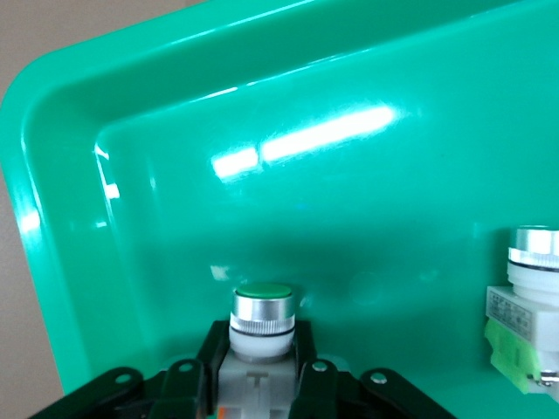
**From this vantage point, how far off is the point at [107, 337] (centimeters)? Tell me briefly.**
From where the picture was taken, the point at [107, 337] is about 15.1cm away.

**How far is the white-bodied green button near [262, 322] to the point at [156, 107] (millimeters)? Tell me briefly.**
As the crow flies, the white-bodied green button near [262, 322] to the point at [156, 107] is 111mm.

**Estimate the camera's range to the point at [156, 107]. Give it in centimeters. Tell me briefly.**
Looking through the camera, the point at [156, 107] is about 16.2cm away.

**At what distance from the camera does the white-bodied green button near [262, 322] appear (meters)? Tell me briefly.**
The camera sees the white-bodied green button near [262, 322] at a depth of 0.139m.

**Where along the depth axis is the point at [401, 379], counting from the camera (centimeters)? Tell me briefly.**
The point at [401, 379] appears at a camera distance of 10.9cm.

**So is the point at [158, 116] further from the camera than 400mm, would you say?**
No.

